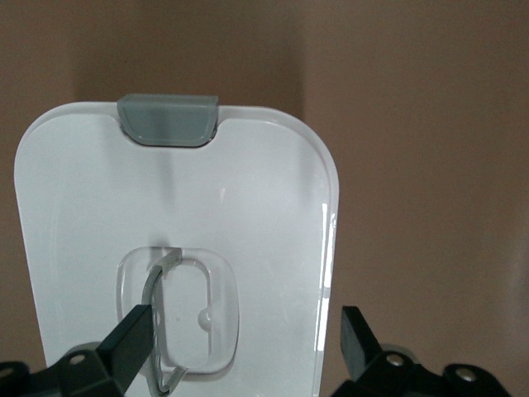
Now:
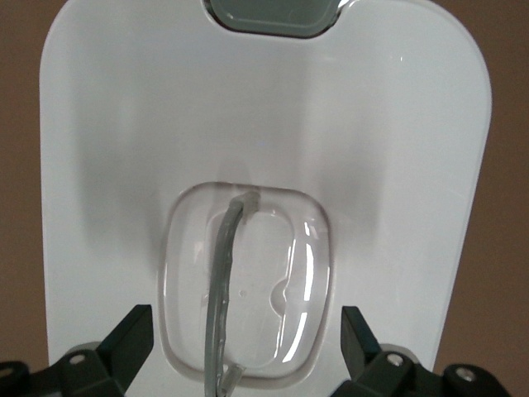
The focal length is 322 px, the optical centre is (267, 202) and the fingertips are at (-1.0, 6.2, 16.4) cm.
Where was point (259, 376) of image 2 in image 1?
[199, 373]
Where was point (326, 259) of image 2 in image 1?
[234, 293]
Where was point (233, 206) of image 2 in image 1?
[162, 261]
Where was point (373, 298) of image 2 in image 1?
[268, 317]
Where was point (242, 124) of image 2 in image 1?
[160, 207]
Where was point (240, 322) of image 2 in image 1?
[178, 338]
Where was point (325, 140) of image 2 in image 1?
[219, 215]
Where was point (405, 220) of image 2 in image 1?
[284, 265]
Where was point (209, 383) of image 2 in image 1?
[151, 383]
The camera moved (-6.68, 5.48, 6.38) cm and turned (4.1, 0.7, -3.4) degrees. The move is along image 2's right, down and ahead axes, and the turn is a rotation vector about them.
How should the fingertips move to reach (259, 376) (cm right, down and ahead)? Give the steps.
Match in image 1: (199, 373)
Lens distortion: small
With the camera's turn undone = (199, 373) rotated by (-4.1, -0.7, 3.4) degrees = (181, 400)
Disparity in x = 181 - 259 = -78 px
Pixels from centre = 181 - 267 = -86 px
Depth = (focal length × move right - pixels from centre × move ahead) / disparity = (322 × (-6.68) - (-86) × 6.38) / (-78) = (-2150.96 - (-548.68)) / (-78) = -1602.28 / (-78) = 20.5 cm
Right of the camera = (x - centre x) × depth / focal length = (259 - 267) × 20.5 / 322 = -0.5 cm
Down from the camera = (y - centre y) × depth / focal length = (376 - 202) × 20.5 / 322 = 11.1 cm
From the fingertips = (right, down, depth) - fingertips = (-0.5, 11.1, 20.5) - (-1.0, 6.2, 16.4) = (0.5, 4.9, 4.1) cm
Would closing now pinch that exact spot? no
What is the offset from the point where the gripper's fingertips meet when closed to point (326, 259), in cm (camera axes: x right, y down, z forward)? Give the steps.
Match in image 1: (234, 293)
Lens distortion: small
With the camera's turn undone = (234, 293) rotated by (-4.1, -0.7, 3.4) degrees = (223, 316)
Disparity in x = 223 - 326 = -103 px
Pixels from centre = 223 - 267 = -44 px
Depth = (focal length × move right - pixels from centre × move ahead) / disparity = (322 × (-6.68) - (-44) × 6.38) / (-103) = (-2150.96 - (-280.72)) / (-103) = -1870.24 / (-103) = 18.2 cm
Right of the camera = (x - centre x) × depth / focal length = (326 - 267) × 18.2 / 322 = 3.3 cm
Down from the camera = (y - centre y) × depth / focal length = (259 - 202) × 18.2 / 322 = 3.2 cm
From the fingertips = (right, down, depth) - fingertips = (3.3, 3.2, 18.2) - (-1.0, 6.2, 16.4) = (4.3, -3.0, 1.8) cm
Would closing now pinch that exact spot? no
